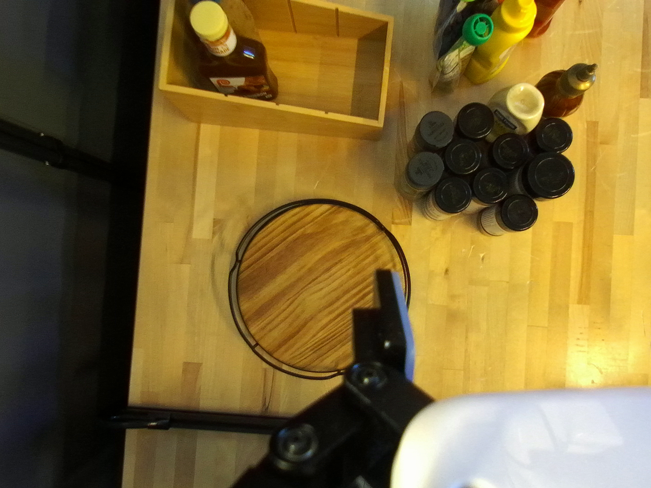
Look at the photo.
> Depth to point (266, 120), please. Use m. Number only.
0.645
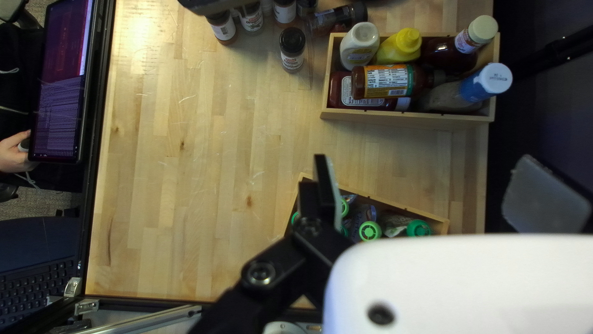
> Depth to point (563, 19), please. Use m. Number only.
0.674
